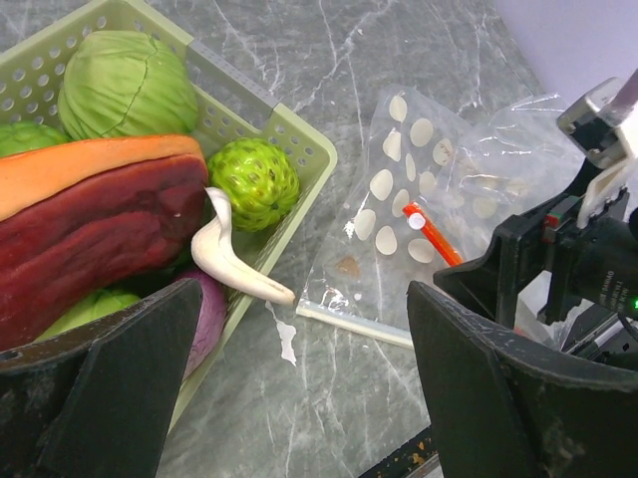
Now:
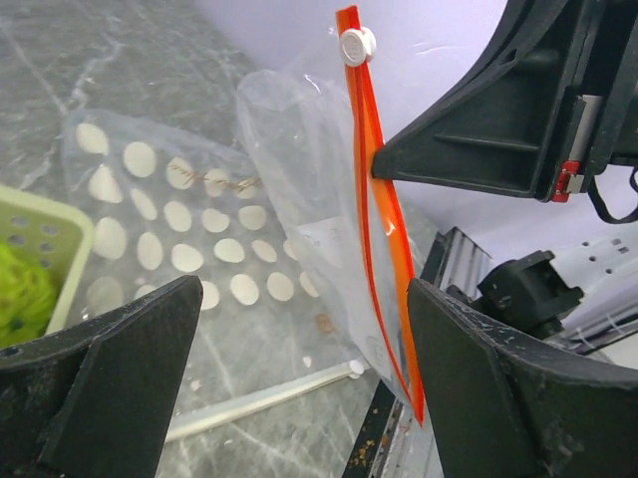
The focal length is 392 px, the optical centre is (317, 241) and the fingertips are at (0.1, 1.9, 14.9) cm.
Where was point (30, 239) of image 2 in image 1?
[295, 153]
